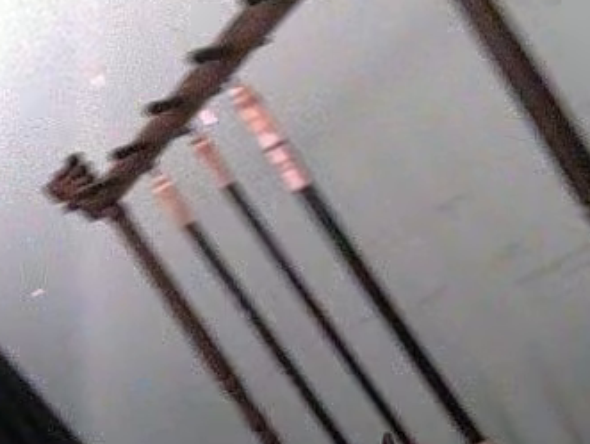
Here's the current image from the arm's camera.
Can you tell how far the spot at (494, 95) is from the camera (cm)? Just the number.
36

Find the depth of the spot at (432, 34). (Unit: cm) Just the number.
37

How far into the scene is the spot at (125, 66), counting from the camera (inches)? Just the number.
21

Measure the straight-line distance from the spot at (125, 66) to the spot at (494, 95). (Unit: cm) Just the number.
29

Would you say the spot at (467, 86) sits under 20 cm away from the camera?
no

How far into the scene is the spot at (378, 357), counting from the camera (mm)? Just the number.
503

